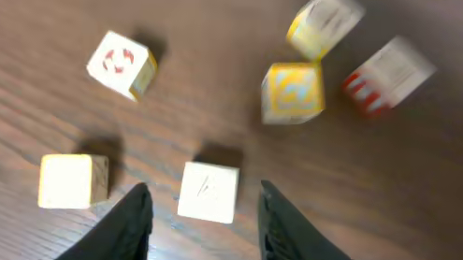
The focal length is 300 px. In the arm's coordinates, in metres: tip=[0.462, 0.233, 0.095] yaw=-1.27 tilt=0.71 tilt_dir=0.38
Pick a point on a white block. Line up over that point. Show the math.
White block: at (209, 182)
Where the gripper would land: (207, 197)
Gap right in the image: about 0.001 m
Gap up in the image: about 0.008 m
Image right, in the arm's axes = (cos(yaw), sin(yaw)) = (cos(-1.27), sin(-1.27)) = (0.296, -0.955)
Image up, in the arm's axes = (-sin(yaw), cos(yaw)) = (0.955, 0.296)
Move = gap right * image right + gap up * image up = 0.001 * (0.296, -0.955) + 0.008 * (0.955, 0.296) = (0.008, 0.001) m
New position = tip + move = (0.462, 0.233) + (0.008, 0.001) = (0.470, 0.234) m
Distance to move = sqrt(0.008^2 + 0.001^2) = 0.008 m
Already lined up (within 0.02 m)? 0.008 < 0.02, so yes
